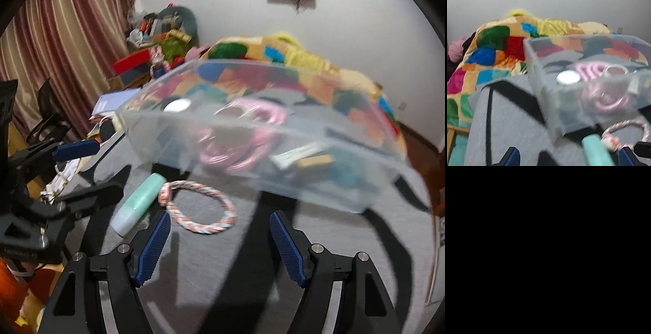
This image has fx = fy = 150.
For this image, determine the depth of the white round lid at (x=568, y=77). A rough figure will do. 0.18 meters
Compare the depth of the colourful patchwork blanket at (x=493, y=51) and point (x=555, y=51). Which is farther? the colourful patchwork blanket at (x=493, y=51)
What's the depth of point (x=511, y=16) in this frame? A rough figure will do. 1.49 meters
Give the depth of point (x=524, y=130) relative to the camera. A rough figure will do. 0.18 meters
